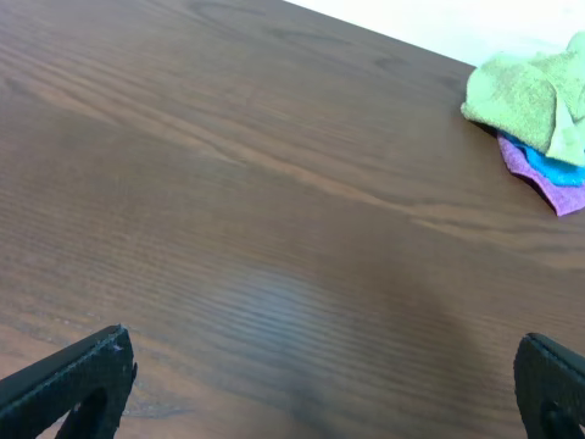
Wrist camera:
Is the purple cloth at (569, 199) within a radius of 0.16m around the gripper fingertips? No.
In the photo, does the green cloth at (536, 95) appear to the left of the hand? No.
State the up/down offset of the green cloth at (536, 95) from the gripper's pointing line in the gripper frame. (in meters) Use signs: + is up. 0.019
